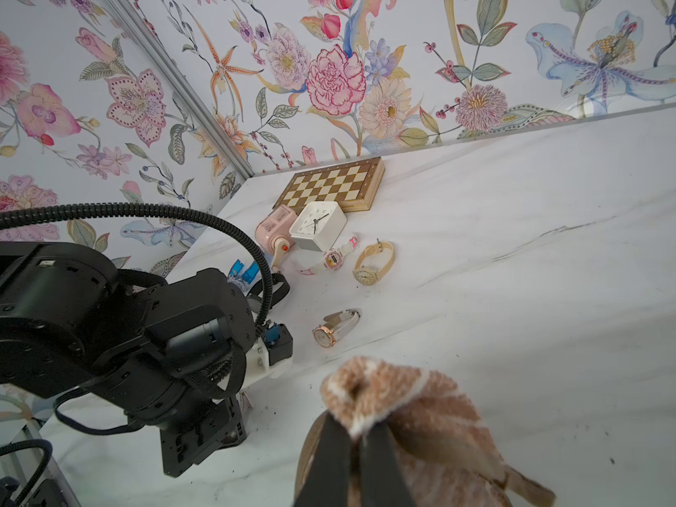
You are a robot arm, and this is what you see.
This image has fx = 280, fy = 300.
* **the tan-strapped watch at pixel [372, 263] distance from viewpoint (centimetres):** 45
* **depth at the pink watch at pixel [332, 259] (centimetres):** 47
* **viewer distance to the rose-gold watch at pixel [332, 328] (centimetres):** 40
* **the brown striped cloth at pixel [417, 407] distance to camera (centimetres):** 8
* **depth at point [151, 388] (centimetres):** 22
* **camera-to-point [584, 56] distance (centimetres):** 41
